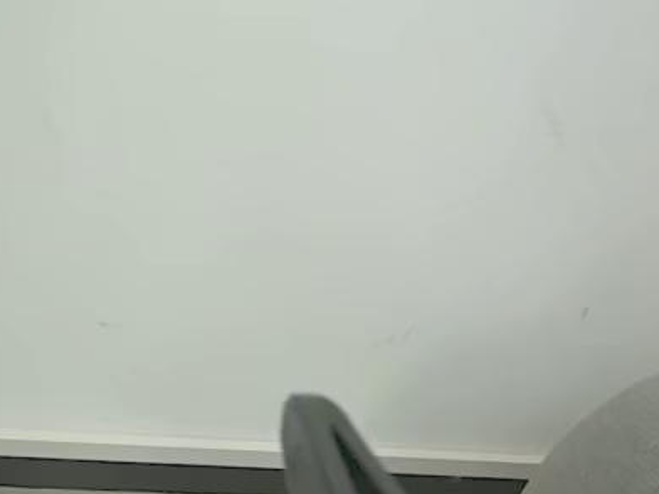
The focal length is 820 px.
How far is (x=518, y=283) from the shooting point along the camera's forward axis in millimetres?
881

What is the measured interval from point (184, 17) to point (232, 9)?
0.038 meters

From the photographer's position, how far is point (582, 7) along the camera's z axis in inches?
30.24

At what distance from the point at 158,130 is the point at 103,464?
1.156 feet

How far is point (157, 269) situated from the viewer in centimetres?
73.1

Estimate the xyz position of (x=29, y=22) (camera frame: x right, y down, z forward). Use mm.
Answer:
(-221, -171, 604)

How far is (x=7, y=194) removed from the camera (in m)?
0.651

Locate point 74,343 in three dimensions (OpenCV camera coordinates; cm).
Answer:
(-23.2, 8.7, 73.5)

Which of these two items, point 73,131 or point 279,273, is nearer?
point 73,131

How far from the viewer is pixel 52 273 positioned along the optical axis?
0.695m

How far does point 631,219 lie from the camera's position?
0.889m

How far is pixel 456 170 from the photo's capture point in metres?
0.797

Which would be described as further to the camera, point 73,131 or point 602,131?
point 602,131

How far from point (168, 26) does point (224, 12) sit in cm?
4.4

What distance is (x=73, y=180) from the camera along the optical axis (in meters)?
0.668

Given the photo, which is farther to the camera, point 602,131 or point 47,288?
point 602,131

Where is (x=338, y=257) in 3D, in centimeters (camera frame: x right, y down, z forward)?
(0.7, 1.1, 79.4)

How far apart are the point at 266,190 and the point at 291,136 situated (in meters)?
0.050

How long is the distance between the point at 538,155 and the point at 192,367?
0.364 meters

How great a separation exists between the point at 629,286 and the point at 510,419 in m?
0.181

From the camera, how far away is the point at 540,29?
763 mm
